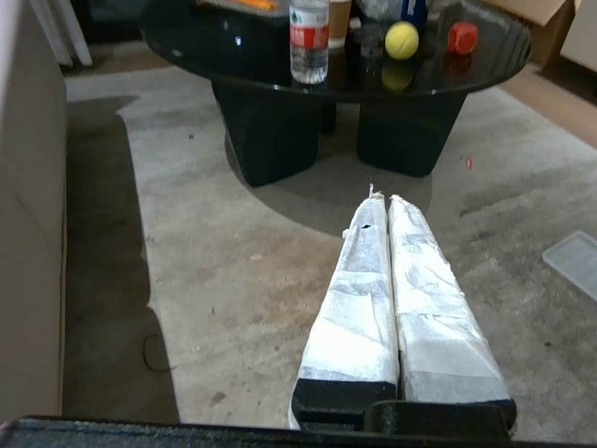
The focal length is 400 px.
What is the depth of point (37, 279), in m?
0.58
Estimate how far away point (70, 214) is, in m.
1.04
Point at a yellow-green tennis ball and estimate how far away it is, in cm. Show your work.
Position in the image: (403, 35)
Opposite edges: (385, 41), (418, 41)
Span in the image = 418 - 385 = 33 px
Actual span ≈ 6.5 cm
Distance from the camera = focal length × actual span / span in the image = 400 × 6.5 / 33 = 78.8 cm
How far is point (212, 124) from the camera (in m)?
1.40
